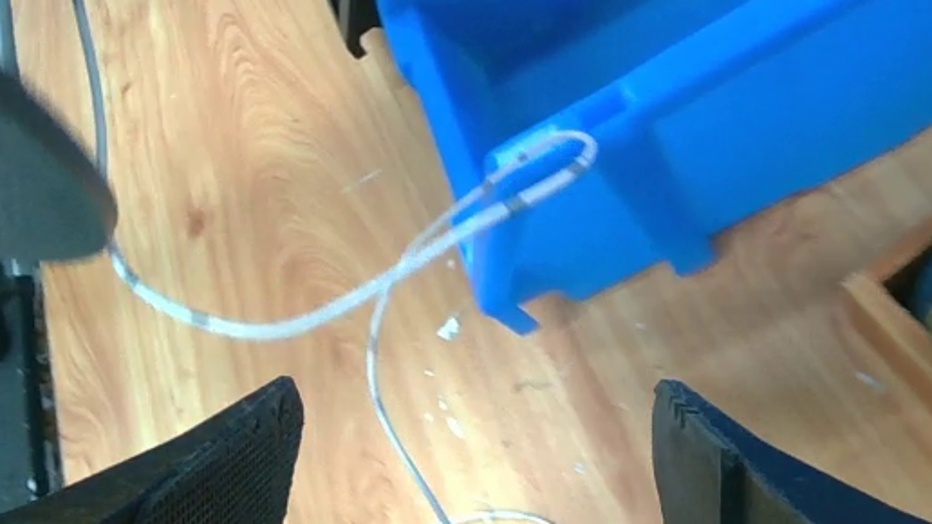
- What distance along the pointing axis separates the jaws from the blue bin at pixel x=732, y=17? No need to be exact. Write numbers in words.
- nine centimetres
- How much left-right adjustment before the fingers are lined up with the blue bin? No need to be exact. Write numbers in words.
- six centimetres to the right
